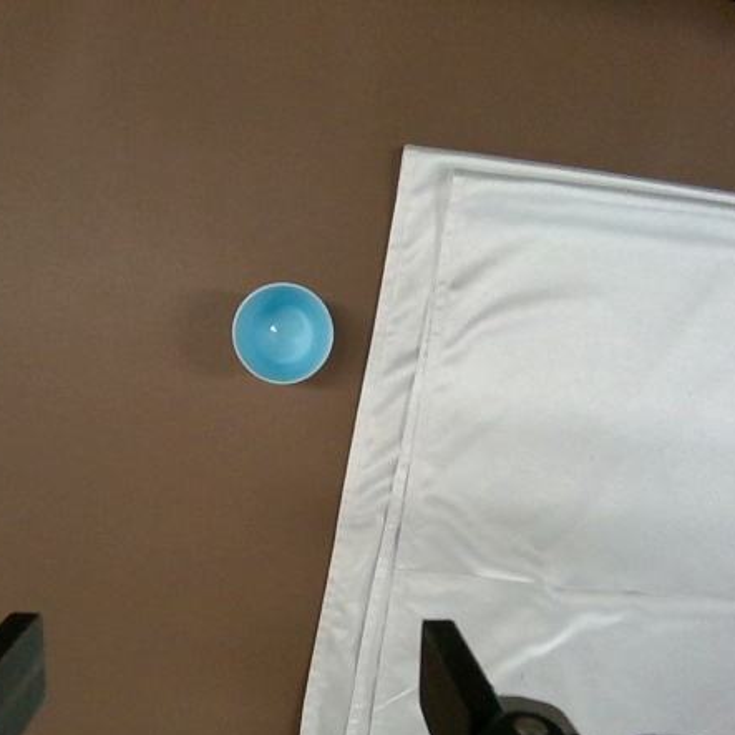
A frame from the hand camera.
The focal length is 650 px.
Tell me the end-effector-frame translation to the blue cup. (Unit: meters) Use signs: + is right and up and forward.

(+0.016, +0.095, +0.413)

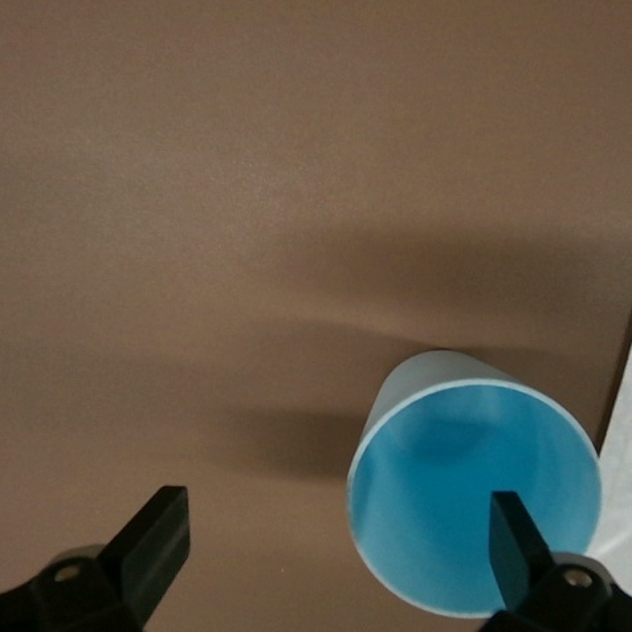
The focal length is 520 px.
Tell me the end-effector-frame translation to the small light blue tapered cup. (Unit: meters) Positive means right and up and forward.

(+0.048, +0.004, +0.071)

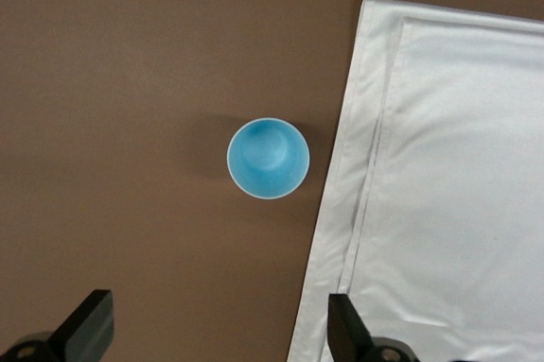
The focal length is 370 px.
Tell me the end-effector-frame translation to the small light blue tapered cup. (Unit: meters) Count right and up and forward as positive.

(+0.036, +0.058, +0.263)

